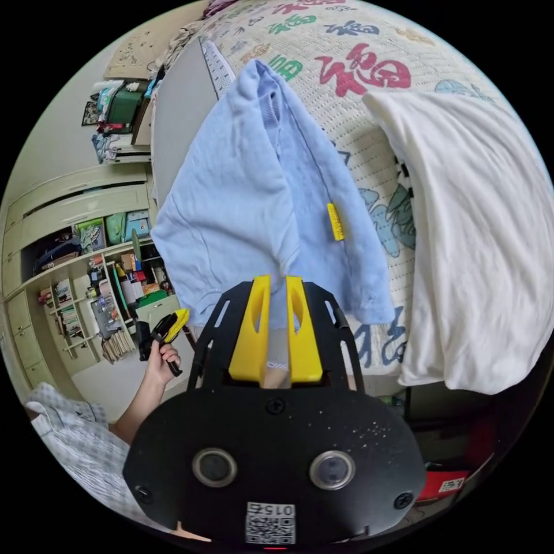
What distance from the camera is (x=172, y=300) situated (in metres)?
2.270

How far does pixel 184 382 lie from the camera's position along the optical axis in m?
2.625

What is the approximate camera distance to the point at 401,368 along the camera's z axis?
225 mm

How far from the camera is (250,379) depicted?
6.0cm

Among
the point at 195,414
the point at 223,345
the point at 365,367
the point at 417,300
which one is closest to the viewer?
the point at 195,414

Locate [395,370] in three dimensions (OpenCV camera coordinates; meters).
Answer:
(0.231, 0.169, 0.242)

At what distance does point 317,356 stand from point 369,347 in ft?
0.880

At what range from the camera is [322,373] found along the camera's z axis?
0.201 ft

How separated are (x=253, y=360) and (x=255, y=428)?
30 mm

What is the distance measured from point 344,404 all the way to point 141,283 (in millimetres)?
3145

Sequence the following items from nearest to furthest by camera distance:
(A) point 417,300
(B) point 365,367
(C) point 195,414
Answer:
(C) point 195,414 < (A) point 417,300 < (B) point 365,367

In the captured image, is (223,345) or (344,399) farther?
(223,345)

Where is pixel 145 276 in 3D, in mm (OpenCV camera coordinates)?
(-2254, -138, 2208)

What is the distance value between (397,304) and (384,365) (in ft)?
0.437

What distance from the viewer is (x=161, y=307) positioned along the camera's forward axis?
6.990 ft

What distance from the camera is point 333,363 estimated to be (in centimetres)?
6.3

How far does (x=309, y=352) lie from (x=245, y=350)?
2.9 cm

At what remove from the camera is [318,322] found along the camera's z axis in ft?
0.267

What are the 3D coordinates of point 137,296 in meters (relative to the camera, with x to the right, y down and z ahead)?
(-2.270, 0.205, 2.037)

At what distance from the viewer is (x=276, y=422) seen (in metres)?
0.040

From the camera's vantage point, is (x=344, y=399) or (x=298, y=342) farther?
(x=298, y=342)

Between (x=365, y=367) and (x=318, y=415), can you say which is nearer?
(x=318, y=415)
